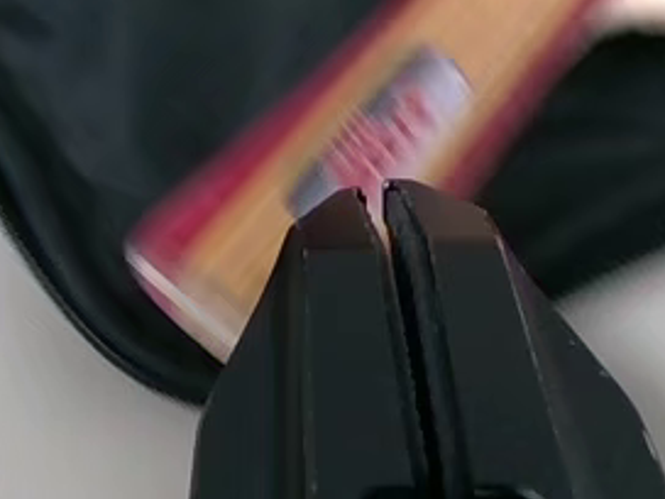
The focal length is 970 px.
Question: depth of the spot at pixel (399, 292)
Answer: 3.0 inches

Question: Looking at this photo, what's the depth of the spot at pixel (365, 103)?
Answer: 5.1 inches

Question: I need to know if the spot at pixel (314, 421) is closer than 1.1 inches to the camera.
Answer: nope

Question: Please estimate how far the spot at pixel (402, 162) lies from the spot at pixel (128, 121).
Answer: 1.8 inches

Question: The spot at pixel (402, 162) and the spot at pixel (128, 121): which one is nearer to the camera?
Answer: the spot at pixel (402, 162)

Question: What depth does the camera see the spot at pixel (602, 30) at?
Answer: 6.2 inches

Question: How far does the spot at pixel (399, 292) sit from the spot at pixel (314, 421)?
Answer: 0.6 inches

